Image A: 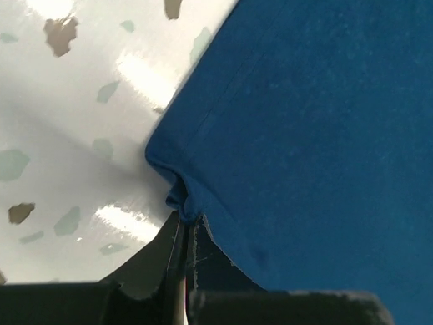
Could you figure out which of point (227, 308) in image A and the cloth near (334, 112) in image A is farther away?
the cloth near (334, 112) in image A
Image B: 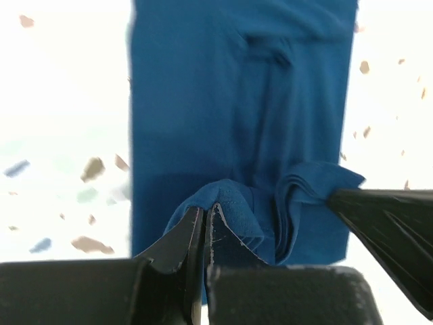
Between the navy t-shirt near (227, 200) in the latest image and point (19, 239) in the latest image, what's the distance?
14.9 centimeters
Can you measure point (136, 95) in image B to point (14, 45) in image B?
7.7 centimeters
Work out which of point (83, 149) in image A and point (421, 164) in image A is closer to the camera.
point (83, 149) in image A
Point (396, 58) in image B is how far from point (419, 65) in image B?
4.4 centimeters
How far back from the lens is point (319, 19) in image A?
18.2 centimeters
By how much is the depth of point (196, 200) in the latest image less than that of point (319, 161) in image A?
6.8 centimeters
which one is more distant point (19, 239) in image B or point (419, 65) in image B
point (419, 65) in image B
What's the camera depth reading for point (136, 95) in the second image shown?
19.4 centimeters
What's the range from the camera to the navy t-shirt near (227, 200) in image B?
15.8 centimeters
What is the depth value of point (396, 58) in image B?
29.9 centimeters
